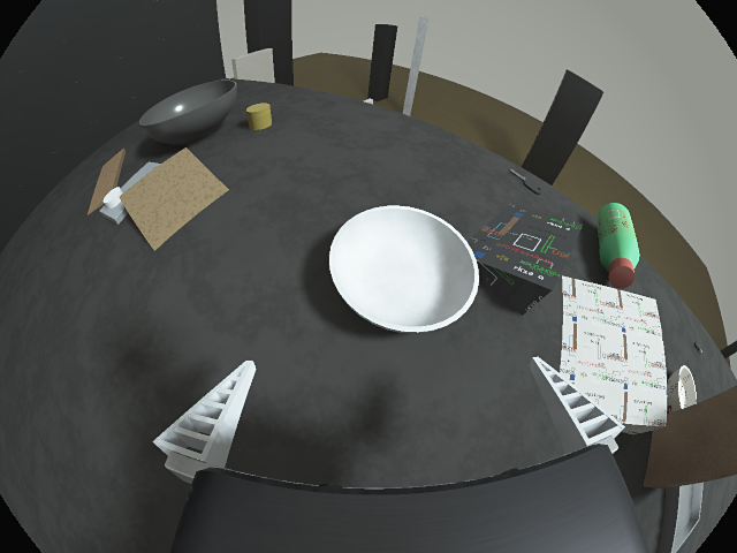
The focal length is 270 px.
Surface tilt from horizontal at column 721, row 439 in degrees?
90

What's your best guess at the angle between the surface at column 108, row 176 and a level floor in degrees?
9

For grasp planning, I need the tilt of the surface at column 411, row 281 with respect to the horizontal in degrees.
0

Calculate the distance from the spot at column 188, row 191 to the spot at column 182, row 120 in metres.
0.103

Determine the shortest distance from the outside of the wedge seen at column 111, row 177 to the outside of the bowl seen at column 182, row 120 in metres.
0.070

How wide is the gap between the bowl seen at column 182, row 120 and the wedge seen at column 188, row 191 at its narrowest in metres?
0.035

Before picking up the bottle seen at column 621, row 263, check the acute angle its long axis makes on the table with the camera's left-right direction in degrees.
55

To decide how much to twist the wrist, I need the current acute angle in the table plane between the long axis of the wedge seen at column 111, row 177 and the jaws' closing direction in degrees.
55

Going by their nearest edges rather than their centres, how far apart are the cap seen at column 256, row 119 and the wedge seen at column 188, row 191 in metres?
0.095

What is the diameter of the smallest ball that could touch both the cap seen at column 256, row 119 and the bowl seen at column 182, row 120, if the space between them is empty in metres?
0.022

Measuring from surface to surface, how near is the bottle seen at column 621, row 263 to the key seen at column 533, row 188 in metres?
0.083

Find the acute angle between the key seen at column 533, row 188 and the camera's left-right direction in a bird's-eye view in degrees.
45

